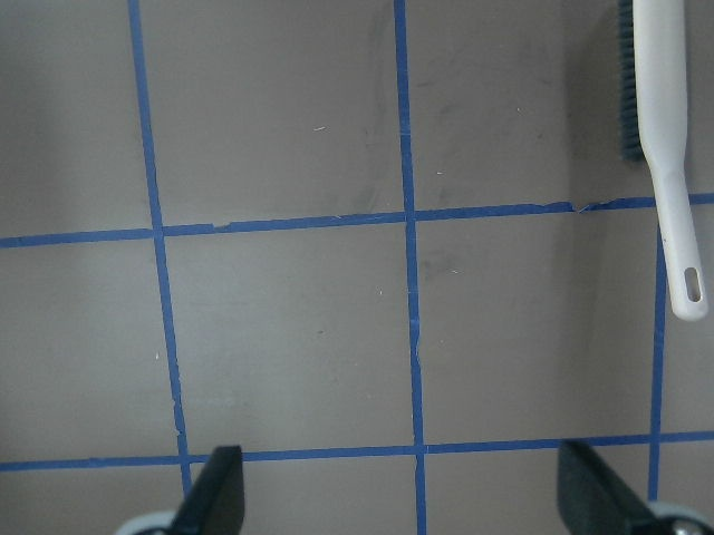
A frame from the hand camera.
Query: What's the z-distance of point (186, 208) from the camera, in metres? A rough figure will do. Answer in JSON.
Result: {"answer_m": 0.50}
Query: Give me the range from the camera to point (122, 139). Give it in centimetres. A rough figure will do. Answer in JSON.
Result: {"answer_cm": 49}
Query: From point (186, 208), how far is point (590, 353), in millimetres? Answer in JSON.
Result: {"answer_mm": 417}
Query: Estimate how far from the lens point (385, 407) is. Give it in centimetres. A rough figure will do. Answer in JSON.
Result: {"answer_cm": 52}
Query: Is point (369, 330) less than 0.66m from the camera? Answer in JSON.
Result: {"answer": true}
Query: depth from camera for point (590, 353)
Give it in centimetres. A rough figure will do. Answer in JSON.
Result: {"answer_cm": 51}
